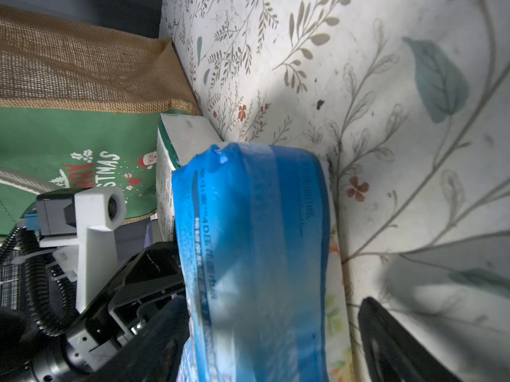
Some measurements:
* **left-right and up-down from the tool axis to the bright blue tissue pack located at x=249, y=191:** 1.0 cm to the left and 5.1 cm up
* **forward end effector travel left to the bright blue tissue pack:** 0.7 cm
